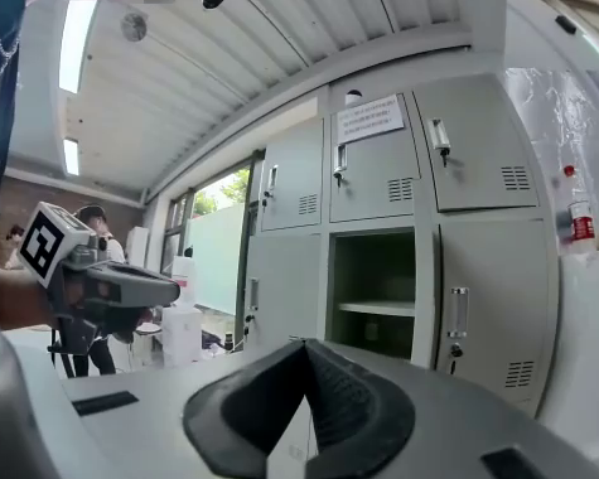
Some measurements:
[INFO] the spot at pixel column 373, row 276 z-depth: 31.6 inches.
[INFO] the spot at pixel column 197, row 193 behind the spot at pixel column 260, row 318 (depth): 97.1 inches.
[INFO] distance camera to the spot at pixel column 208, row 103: 67.5 inches.
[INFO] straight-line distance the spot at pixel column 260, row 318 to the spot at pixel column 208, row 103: 87.6 inches.
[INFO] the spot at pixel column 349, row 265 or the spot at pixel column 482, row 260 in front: The spot at pixel column 482, row 260.
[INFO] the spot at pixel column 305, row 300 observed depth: 21.8 inches.
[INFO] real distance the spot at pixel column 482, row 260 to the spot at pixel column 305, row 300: 18.4 inches.
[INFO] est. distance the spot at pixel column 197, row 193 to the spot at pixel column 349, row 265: 127.0 inches.
